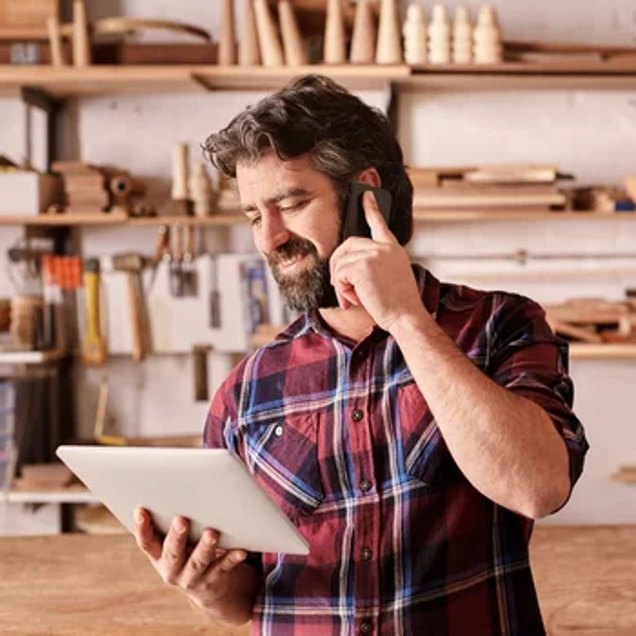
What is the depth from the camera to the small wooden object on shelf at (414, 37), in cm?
367.6
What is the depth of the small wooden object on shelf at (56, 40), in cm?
370.5
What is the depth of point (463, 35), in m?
3.684
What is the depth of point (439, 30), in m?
3.678
